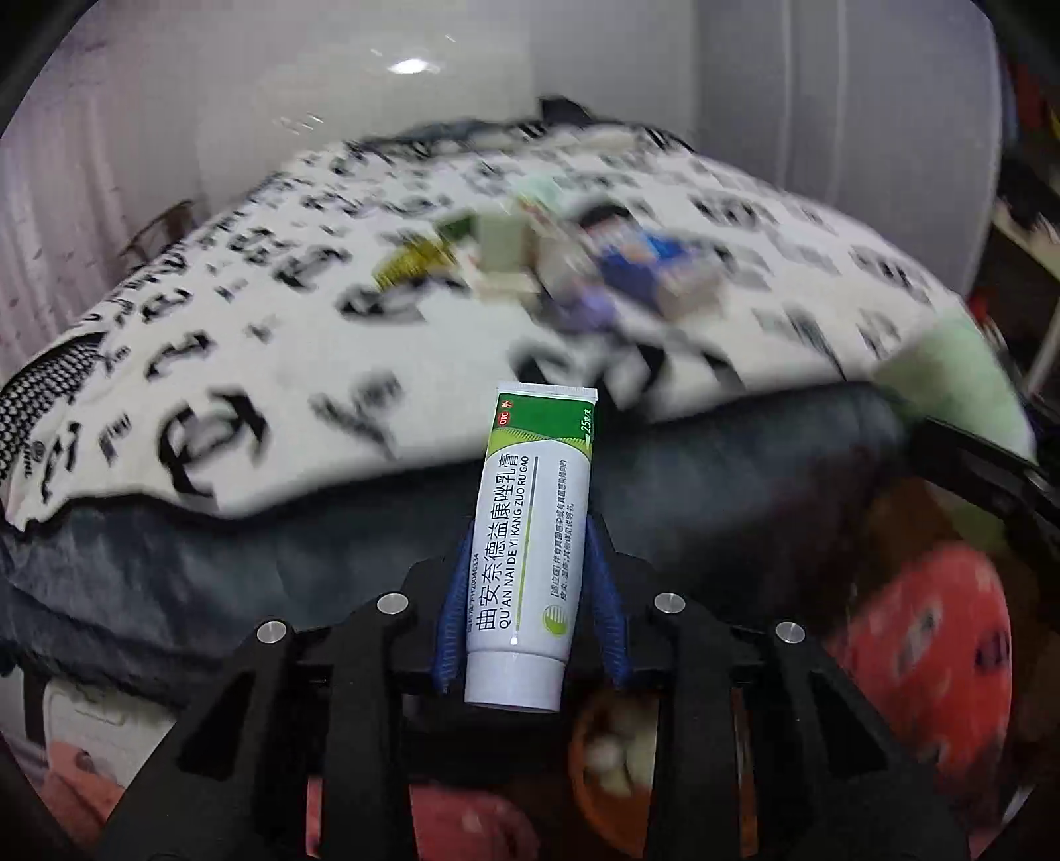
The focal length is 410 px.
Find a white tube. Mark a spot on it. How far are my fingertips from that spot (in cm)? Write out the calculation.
Where the fingertips would meet: pixel (532, 536), depth ≈ 13.1 cm
White tube: pixel (524, 578), depth ≈ 9.2 cm
Forward = object depth - fingertip depth = 9.2 - 13.1 = -3.9 cm
Right of the fingertips ≈ -0.2 cm
Down from the fingertips ≈ 0.0 cm
Total distance = √(forward² + right² + down²) = √((-3.9)² + (-0.2)² + 0.0²) = 3.9 cm
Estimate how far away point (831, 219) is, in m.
0.400
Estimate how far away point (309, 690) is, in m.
0.061
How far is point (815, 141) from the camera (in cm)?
119.6
